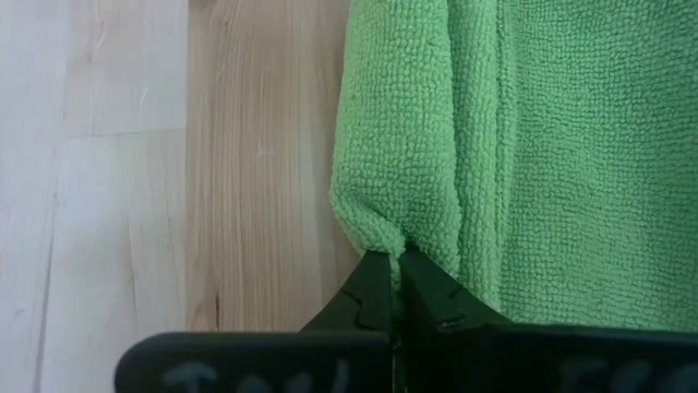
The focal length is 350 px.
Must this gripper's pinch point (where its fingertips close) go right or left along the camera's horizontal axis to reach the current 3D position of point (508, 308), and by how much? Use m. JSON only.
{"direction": "right", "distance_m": 0.037}

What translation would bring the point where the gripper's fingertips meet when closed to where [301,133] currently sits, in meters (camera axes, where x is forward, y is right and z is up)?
(0.004, -0.026, 0.039)

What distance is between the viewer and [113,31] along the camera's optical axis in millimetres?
116

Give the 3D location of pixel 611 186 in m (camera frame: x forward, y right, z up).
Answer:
(0.113, 0.084, 0.004)

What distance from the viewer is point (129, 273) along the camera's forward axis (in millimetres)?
104

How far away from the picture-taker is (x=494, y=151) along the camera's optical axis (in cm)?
10.7

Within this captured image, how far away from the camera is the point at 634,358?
35mm

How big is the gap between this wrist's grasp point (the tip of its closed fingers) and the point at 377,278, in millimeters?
29

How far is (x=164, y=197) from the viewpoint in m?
0.108

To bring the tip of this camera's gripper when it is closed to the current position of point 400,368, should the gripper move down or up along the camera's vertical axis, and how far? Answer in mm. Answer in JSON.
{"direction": "down", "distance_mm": 22}

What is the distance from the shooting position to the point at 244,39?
11.7 cm

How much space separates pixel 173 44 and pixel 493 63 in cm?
10.3

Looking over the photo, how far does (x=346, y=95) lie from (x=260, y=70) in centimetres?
3.4

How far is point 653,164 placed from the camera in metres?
0.113

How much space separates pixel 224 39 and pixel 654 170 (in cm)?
14.7

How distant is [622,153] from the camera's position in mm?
114

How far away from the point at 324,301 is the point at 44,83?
113mm

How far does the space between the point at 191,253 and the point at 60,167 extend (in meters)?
0.049

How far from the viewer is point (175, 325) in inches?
4.03

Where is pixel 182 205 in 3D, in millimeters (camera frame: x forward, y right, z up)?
(108, -51, -2)

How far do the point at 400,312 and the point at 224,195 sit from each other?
6.3 cm

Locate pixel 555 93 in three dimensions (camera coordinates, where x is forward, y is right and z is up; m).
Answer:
(0.116, 0.068, 0.034)
